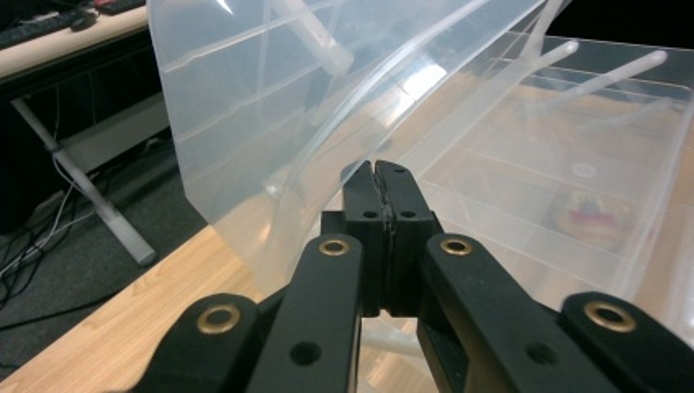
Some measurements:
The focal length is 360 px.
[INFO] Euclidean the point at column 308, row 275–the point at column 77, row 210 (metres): 1.95
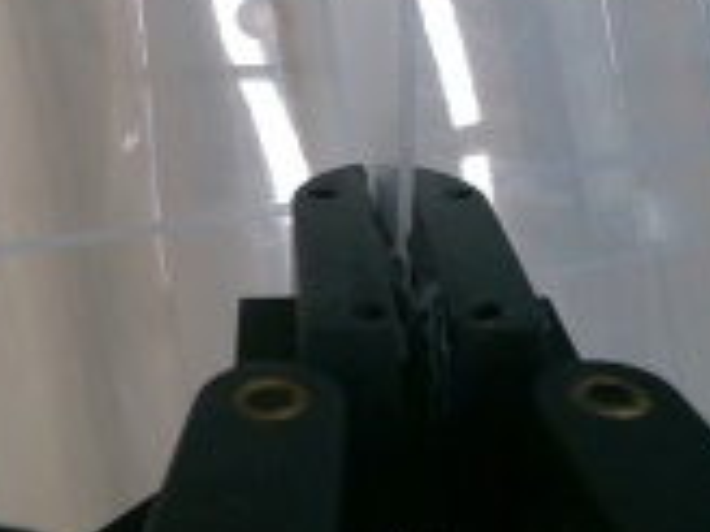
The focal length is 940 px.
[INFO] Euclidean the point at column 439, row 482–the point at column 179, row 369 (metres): 0.20
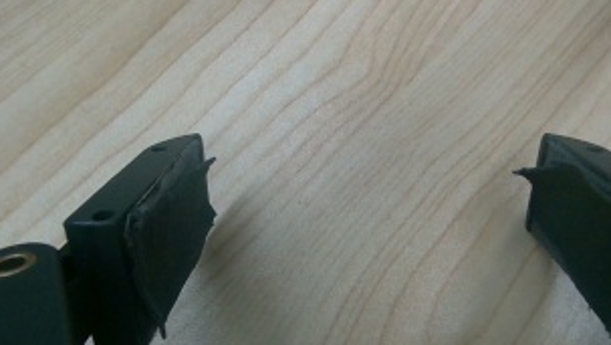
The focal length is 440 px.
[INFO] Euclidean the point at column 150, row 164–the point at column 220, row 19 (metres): 0.07
